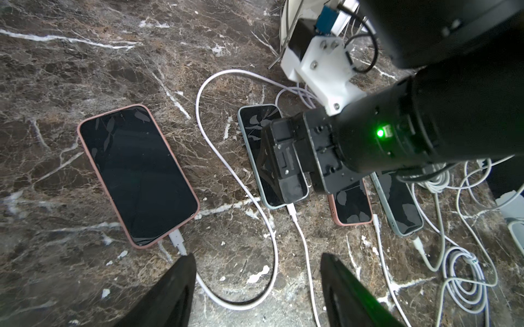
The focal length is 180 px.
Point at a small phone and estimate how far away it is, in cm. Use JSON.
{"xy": [150, 192], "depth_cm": 20.2}
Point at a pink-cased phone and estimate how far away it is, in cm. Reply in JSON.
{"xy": [139, 247], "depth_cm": 18.2}
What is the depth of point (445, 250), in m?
0.333
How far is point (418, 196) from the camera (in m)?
0.365
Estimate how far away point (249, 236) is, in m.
0.230
